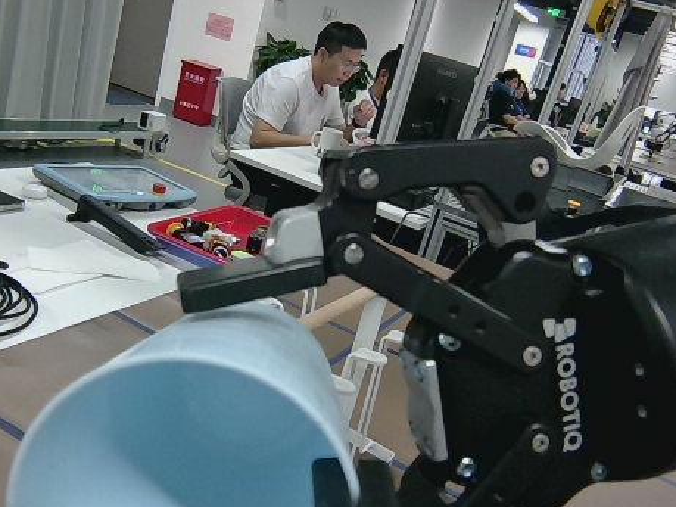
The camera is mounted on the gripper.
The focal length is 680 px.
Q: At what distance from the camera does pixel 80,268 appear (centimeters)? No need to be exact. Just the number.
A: 107
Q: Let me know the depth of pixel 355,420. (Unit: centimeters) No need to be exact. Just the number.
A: 72
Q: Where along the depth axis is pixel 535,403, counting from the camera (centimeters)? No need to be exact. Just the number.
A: 19
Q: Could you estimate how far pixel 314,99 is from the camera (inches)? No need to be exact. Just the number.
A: 110
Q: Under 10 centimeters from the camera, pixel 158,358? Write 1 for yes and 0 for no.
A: 0
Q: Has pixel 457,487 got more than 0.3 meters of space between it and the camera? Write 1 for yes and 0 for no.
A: 0
